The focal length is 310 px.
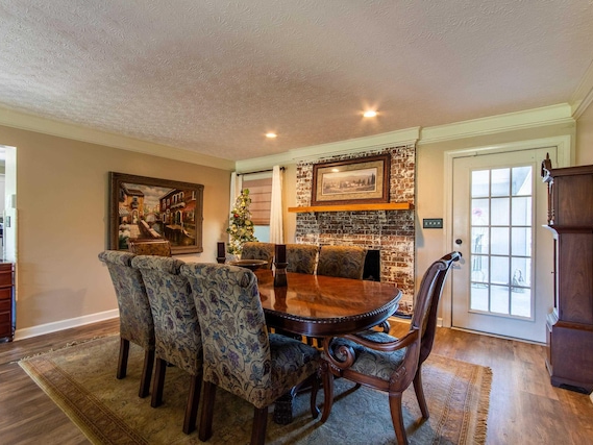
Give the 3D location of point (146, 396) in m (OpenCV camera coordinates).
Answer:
(-1.06, 1.23, 2.13)

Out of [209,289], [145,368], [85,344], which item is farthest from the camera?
[85,344]

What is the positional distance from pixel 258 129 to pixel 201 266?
2636 mm

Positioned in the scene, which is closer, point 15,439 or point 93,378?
point 15,439

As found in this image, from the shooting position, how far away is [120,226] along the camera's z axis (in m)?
4.00

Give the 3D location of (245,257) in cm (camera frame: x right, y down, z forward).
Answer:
(-60, 41, 354)

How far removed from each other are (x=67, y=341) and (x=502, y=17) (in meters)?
4.49

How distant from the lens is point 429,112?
316cm

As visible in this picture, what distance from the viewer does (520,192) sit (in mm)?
3282

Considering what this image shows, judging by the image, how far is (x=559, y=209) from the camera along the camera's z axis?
2.41m

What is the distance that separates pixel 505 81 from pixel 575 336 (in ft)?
6.62

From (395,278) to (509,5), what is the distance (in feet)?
9.55

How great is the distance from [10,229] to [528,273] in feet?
18.1

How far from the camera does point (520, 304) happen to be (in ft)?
10.7

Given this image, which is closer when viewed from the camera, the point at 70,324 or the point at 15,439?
the point at 15,439

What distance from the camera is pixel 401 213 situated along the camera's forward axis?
389 centimetres

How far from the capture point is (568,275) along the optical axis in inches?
93.7

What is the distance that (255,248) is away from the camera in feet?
11.4

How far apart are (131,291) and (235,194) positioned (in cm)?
348

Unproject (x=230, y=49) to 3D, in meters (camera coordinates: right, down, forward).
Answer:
(-0.44, -1.16, 2.03)

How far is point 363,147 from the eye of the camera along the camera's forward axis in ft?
13.7

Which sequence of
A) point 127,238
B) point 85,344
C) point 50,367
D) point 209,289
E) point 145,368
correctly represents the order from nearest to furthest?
1. point 209,289
2. point 145,368
3. point 50,367
4. point 85,344
5. point 127,238

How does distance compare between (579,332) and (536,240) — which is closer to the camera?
(579,332)
